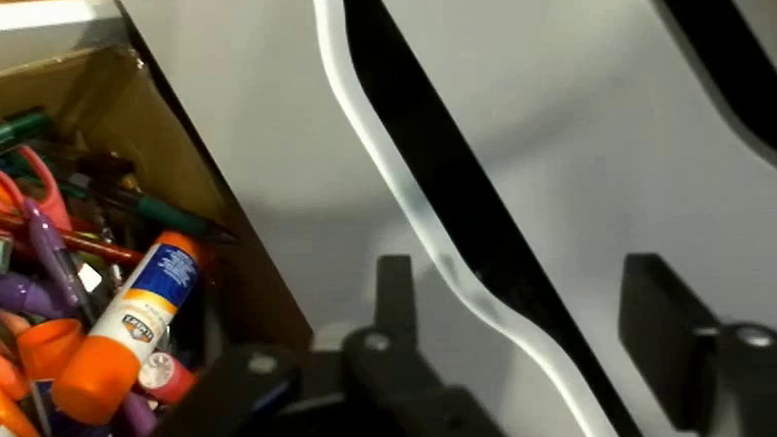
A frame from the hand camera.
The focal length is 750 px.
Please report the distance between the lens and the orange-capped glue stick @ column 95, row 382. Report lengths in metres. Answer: 0.301
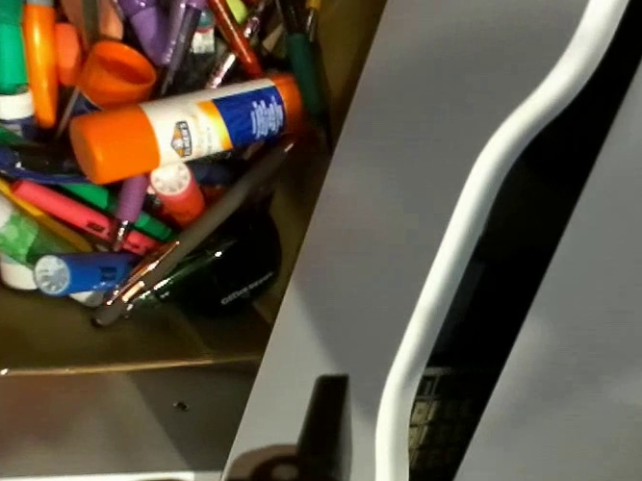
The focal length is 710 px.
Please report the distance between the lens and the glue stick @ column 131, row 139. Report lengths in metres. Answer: 0.283
